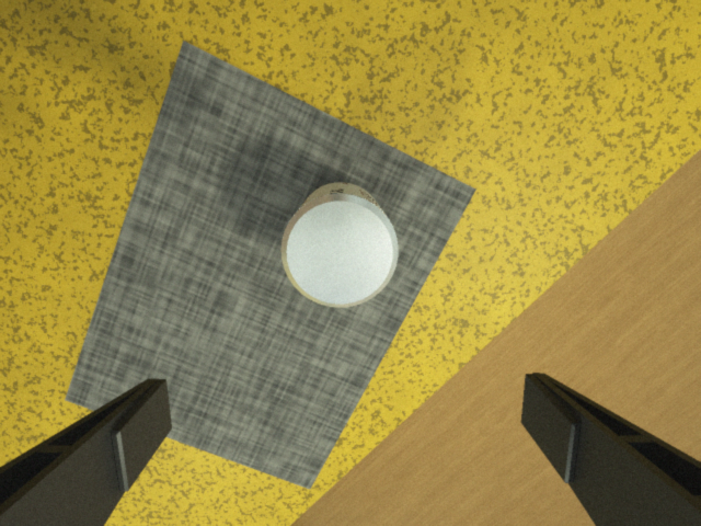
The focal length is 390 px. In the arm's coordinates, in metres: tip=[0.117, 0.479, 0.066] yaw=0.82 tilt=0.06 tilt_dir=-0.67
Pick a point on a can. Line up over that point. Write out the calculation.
Can: pixel (340, 247)
Going straight down, the gripper lands at: (344, 255)
Gap right in the image ≈ -0.003 m
Gap up in the image ≈ 0.006 m
Image right, in the arm's axes = (cos(yaw), sin(yaw)) = (cos(0.82), sin(0.82)) = (0.682, 0.731)
Image up, in the arm's axes = (-sin(yaw), cos(yaw)) = (-0.731, 0.682)
Move = gap right × image right + gap up × image up = -0.003 × (0.682, 0.731) + 0.006 × (-0.731, 0.682) = (-0.006, 0.002) m
Target = tip + move = (0.117, 0.479) + (-0.006, 0.002) = (0.111, 0.481) m
Length of the move = √((-0.006)² + 0.002²) = 0.006 m
Already lined up (within 0.02 m)? 0.006 < 0.02, so yes
